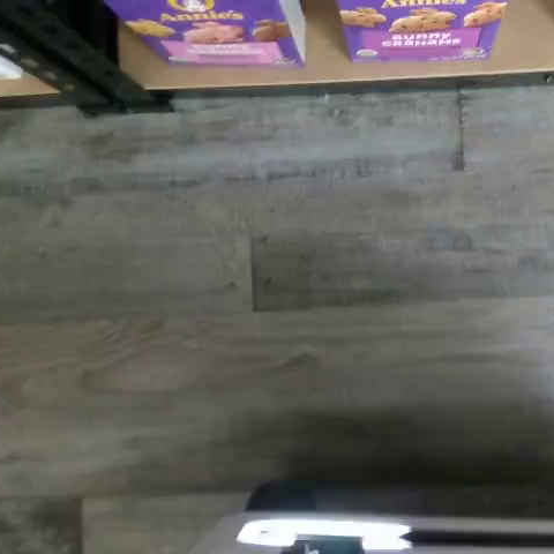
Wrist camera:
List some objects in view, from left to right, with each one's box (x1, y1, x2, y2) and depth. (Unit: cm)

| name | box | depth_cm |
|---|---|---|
| purple snack box | [106, 0, 306, 66] | 60.3 |
| purple snack box | [338, 0, 507, 61] | 61.5 |

